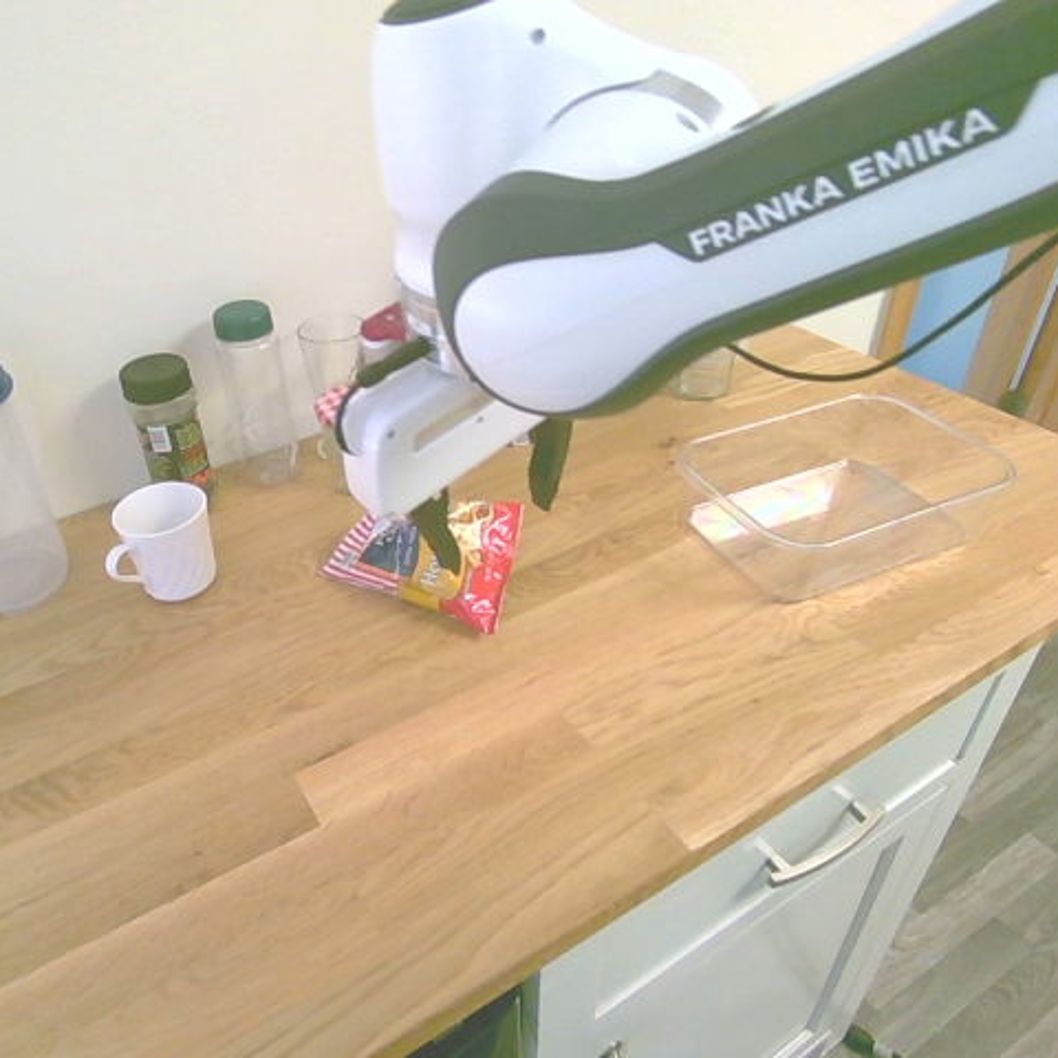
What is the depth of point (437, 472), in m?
0.52
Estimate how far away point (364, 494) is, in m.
0.51
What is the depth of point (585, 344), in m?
0.31
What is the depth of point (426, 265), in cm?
43.5
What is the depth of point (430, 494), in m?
0.54
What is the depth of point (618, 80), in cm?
35.4
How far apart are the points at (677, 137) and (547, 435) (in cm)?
26.5
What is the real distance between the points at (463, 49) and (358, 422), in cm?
18.7
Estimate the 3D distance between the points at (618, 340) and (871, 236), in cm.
8.3
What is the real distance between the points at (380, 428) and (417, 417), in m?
0.02
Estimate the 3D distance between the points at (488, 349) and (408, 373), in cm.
14.9
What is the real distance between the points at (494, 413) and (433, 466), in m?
0.05
